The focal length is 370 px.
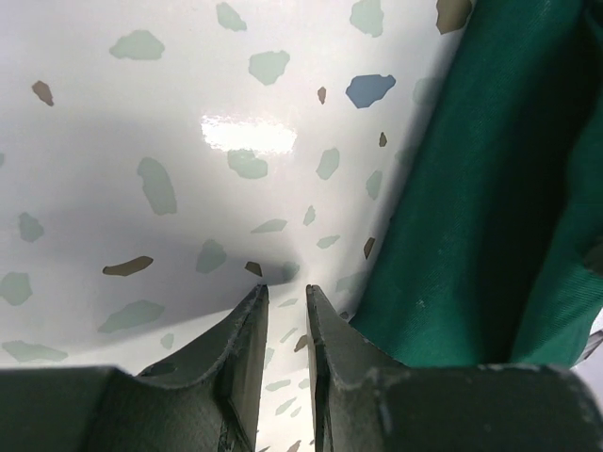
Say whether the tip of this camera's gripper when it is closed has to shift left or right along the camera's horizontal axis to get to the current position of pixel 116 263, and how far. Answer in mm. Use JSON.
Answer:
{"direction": "left", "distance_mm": 50}

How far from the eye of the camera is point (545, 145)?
0.397ft

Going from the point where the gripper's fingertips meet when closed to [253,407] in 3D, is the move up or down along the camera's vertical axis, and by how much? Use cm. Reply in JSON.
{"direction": "down", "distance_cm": 3.7}

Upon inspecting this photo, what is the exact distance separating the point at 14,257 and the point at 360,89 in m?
0.111

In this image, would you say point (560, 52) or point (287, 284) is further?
point (287, 284)

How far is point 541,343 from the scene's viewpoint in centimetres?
11.0

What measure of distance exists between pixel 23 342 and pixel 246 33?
11.0 cm

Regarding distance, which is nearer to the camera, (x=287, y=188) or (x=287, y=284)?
(x=287, y=188)

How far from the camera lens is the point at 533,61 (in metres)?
0.112

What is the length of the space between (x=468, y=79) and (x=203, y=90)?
0.087m

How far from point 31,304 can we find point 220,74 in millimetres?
84

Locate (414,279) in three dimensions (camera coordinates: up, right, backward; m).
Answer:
(-0.020, 0.042, -0.146)

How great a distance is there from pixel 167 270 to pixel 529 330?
0.117 m

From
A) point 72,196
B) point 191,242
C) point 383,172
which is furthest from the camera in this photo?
point 383,172

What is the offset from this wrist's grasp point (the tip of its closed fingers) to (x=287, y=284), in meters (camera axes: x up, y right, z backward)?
(0.001, 0.000, -0.008)

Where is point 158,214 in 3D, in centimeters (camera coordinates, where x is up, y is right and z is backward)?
(0.4, -4.4, -10.8)

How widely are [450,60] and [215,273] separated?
115 millimetres

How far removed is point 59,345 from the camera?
116 millimetres

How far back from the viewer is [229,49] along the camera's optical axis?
0.093 meters

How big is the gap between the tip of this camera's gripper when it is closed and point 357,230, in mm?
40

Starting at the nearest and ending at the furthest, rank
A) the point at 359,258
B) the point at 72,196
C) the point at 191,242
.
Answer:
the point at 72,196 < the point at 191,242 < the point at 359,258

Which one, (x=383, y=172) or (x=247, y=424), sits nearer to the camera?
(x=247, y=424)

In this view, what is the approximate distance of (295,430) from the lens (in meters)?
0.243

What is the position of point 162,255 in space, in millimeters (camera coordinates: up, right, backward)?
(-8, -46, -117)

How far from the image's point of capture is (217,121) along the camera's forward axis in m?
0.102

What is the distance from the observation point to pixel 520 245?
13.3 cm

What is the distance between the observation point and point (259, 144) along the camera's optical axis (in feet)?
0.369
